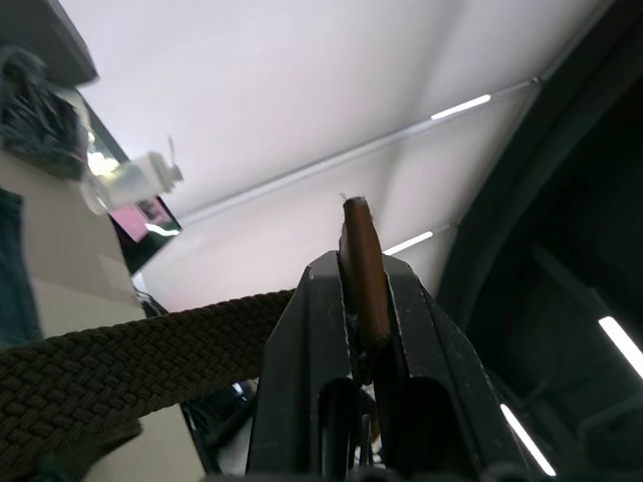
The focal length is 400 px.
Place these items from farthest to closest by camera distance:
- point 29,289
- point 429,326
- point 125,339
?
point 29,289 → point 125,339 → point 429,326

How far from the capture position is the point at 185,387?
0.312 ft

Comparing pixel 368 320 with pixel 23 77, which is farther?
pixel 23 77

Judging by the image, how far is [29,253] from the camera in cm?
41.0

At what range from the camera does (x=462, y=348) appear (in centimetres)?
6.4

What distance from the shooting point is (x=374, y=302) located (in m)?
0.068

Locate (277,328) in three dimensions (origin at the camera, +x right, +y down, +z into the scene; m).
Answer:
(-0.007, 0.015, 0.068)

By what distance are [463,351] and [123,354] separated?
74 mm

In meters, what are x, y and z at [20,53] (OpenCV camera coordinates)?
(-0.338, -0.209, 0.443)

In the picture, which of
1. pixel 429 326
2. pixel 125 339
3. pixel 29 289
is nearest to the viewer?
pixel 429 326

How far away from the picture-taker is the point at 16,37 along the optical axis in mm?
429

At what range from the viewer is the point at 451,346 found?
0.208 ft

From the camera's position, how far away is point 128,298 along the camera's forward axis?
2.169ft

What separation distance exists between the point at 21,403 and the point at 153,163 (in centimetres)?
65.3

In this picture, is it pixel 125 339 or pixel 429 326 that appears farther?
pixel 125 339

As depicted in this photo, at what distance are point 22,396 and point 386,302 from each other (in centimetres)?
7.5

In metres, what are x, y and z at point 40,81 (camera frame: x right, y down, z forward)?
(-0.334, -0.188, 0.469)

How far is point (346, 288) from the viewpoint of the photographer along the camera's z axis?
0.075 meters

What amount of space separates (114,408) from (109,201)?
0.658 meters

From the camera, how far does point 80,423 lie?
8.1 centimetres

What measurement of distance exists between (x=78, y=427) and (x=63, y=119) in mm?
545
